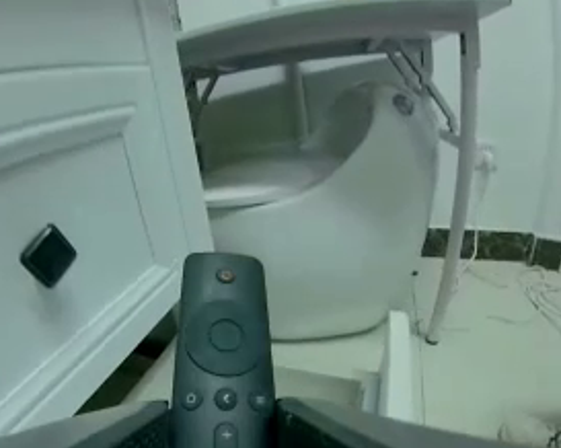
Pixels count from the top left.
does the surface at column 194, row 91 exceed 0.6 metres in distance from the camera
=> Yes
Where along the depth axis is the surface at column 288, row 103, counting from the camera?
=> About 0.994 metres.
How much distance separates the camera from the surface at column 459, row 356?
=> Roughly 0.683 metres.
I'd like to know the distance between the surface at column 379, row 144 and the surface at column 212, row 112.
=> It comes to 0.658 metres.
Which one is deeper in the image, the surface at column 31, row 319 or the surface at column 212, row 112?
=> The farther one is the surface at column 212, row 112.
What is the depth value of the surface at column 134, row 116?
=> Approximately 0.224 metres.
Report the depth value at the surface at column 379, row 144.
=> Estimated at 0.591 metres.
